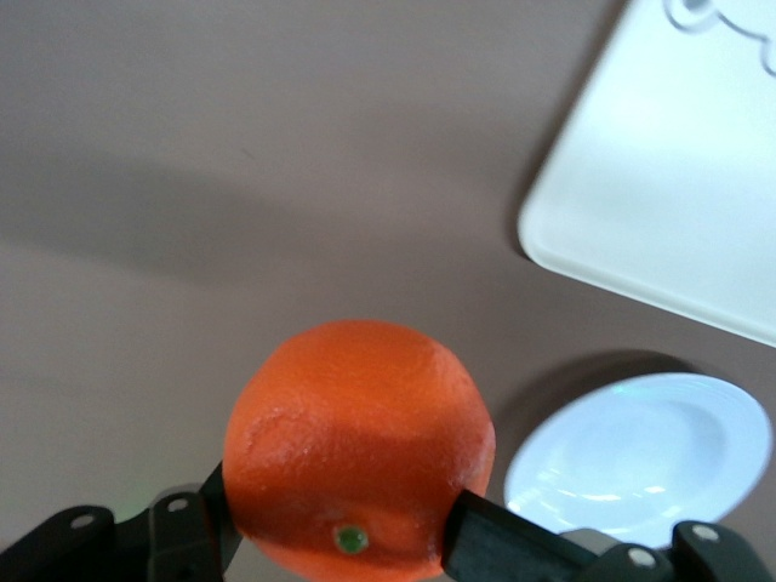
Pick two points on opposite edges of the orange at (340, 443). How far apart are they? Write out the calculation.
Real size ≈ 6.1 cm
Opposite edges: (243, 391), (453, 504)
Size in the image = sqrt((453 - 243)^2 + (504 - 391)^2) = 238 px
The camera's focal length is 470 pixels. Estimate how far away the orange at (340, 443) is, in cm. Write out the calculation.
Depth = focal length * real size / size in the image = 470 * 6.1 / 238 = 12.0 cm
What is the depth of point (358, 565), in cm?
11.6
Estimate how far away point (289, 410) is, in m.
0.114
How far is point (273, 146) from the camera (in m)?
0.282
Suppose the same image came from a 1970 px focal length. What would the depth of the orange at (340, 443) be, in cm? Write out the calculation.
Depth = focal length * real size / size in the image = 1970 * 6.1 / 238 = 50.5 cm
